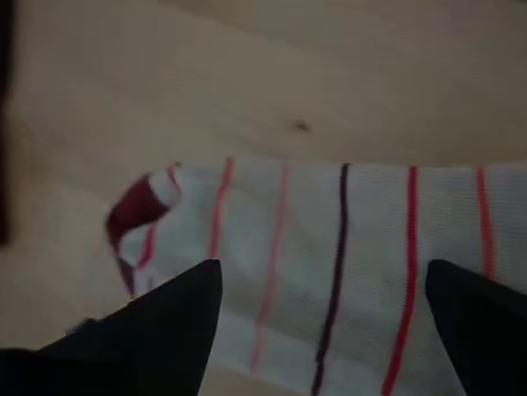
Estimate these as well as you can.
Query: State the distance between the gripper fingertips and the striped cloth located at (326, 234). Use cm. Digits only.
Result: 2
